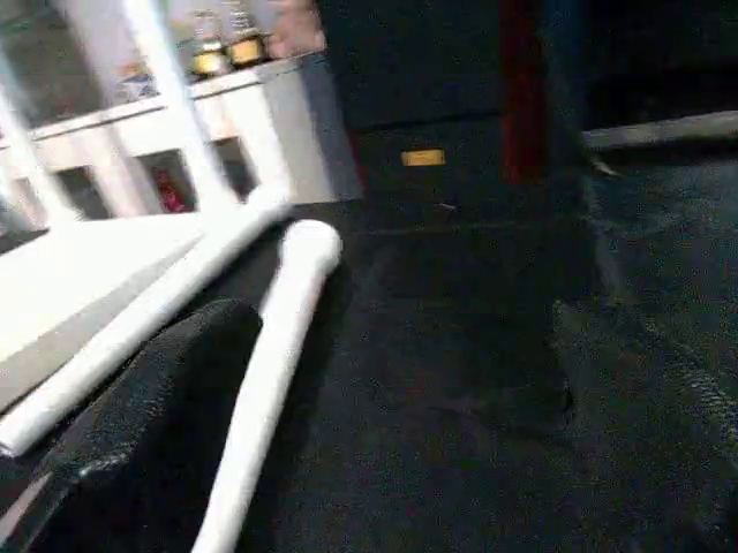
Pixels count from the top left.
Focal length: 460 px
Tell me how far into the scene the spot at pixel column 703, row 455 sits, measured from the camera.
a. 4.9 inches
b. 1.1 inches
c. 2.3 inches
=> c.
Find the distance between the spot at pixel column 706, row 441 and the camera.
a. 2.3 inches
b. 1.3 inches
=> a.
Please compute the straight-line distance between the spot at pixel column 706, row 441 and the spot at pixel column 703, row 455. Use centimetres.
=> 0.2 centimetres
